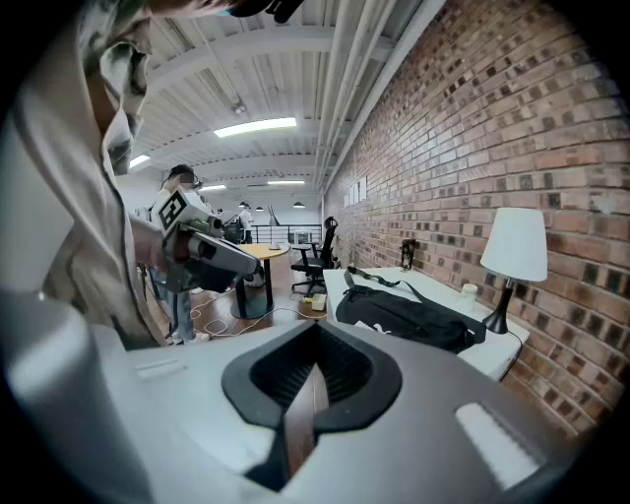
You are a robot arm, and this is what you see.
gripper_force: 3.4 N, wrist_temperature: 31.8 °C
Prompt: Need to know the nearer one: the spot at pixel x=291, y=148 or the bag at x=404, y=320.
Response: the bag at x=404, y=320

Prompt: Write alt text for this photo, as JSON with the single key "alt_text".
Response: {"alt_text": "Fisheye view from a gripper in a workspace with a brick wall, a lamp and a black bag on a white table, and people in the background."}

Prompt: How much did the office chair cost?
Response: Can't tell from the photo.

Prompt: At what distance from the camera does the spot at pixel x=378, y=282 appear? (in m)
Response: 0.695 metres

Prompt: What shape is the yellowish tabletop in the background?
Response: The tabletop is round.

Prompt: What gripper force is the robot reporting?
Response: The reported gripper force is 3.4 N.

